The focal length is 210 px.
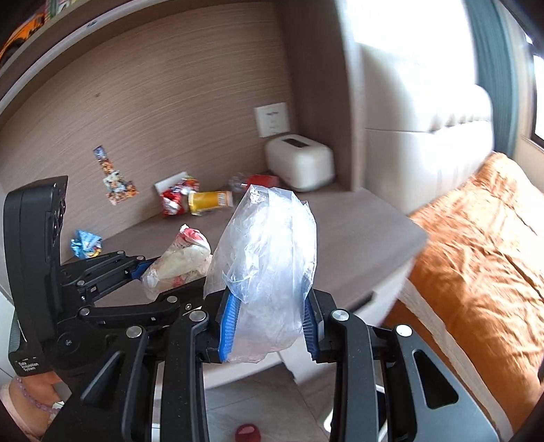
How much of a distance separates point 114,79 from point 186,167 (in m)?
0.304

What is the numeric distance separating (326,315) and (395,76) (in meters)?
0.670

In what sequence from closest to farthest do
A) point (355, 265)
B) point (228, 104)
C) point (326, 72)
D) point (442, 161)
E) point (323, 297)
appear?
1. point (323, 297)
2. point (355, 265)
3. point (326, 72)
4. point (228, 104)
5. point (442, 161)

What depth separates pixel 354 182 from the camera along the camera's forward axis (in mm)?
441

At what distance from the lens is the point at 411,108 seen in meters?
0.472

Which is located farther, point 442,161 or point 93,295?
point 442,161

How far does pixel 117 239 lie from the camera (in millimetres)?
468

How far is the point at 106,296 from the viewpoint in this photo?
1.037ft

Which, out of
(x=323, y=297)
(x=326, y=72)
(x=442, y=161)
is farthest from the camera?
(x=442, y=161)

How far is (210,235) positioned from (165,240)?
0.113 metres

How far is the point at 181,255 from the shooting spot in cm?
14.5

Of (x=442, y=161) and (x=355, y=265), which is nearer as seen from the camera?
(x=355, y=265)

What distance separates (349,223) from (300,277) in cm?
30.8

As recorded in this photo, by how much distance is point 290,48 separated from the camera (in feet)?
1.298

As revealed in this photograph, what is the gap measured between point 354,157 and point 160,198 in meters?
0.480

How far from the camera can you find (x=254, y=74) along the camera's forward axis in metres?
0.435

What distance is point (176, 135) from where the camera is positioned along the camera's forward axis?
0.445 m

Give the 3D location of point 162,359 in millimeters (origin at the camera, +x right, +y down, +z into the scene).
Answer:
(-43, 55, 63)

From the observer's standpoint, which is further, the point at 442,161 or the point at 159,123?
the point at 442,161

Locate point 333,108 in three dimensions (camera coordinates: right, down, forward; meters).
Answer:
(0.129, -0.237, 0.390)

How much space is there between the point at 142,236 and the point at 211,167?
25.1cm

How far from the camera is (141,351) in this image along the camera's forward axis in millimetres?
55

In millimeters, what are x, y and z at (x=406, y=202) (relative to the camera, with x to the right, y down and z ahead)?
(450, -62, 608)
